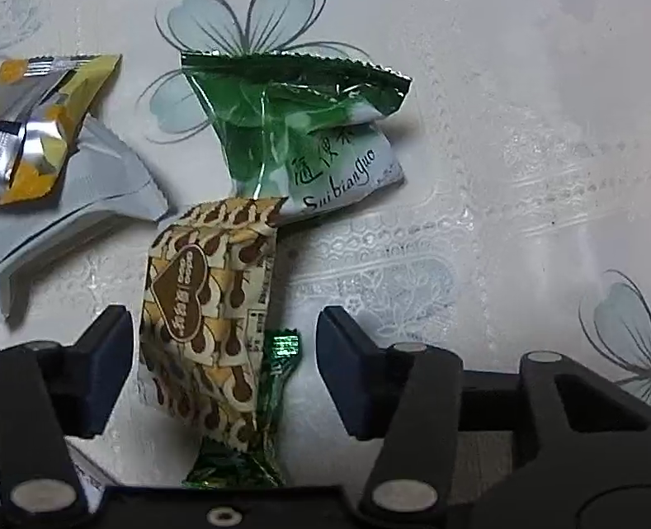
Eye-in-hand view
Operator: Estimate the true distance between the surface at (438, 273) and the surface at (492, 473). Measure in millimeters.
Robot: approximately 66 mm
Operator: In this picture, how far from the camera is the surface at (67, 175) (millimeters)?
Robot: approximately 179 mm
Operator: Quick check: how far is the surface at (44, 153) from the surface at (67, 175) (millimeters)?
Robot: approximately 11 mm
